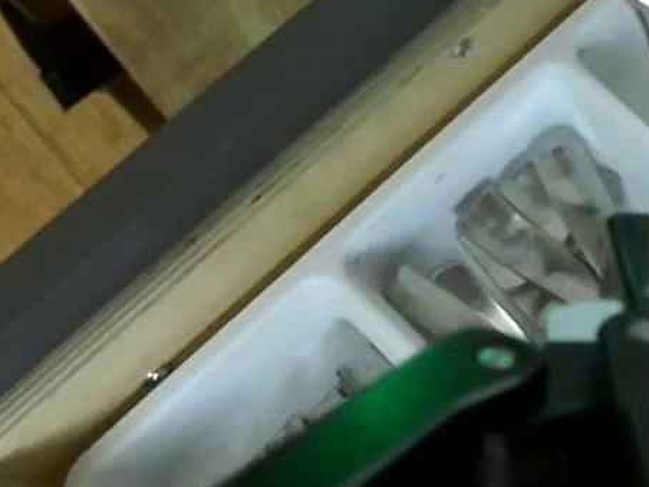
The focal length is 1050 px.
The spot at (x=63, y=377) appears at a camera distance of 36.2cm.
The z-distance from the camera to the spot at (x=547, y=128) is 41.6cm.
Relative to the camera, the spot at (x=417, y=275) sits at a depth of 41.4cm.
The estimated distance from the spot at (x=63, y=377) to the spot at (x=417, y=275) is 13.4cm.
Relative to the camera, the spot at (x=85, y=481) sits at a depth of 39.1cm.
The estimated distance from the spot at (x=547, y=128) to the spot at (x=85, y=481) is 21.6cm.
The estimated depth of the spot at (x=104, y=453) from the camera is 39.4cm.
